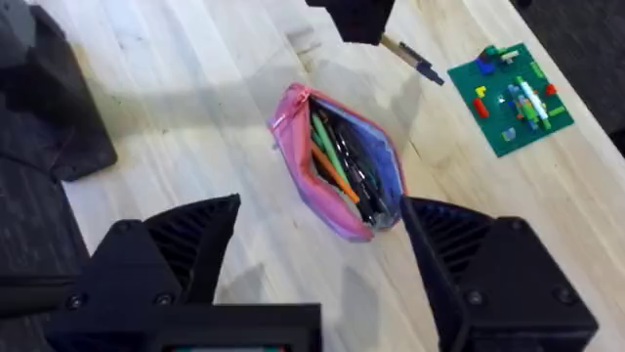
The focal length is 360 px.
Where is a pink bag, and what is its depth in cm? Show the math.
Pixel: (289, 123)
Endpoints: (280, 102), (398, 220)
Size in pixels = √((398 - 280)² + (220 - 102)²) = 167 px
True size ≈ 21.6 cm
Depth = focal length · true size / size in pixels = 360 · 21.6 / 167 = 46.6 cm
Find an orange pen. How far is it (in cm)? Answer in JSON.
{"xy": [317, 153], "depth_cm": 46.3}
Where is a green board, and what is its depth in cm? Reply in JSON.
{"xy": [467, 77], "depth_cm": 57.7}
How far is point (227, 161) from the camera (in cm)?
48.8
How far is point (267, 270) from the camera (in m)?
0.46
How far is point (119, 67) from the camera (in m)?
0.50
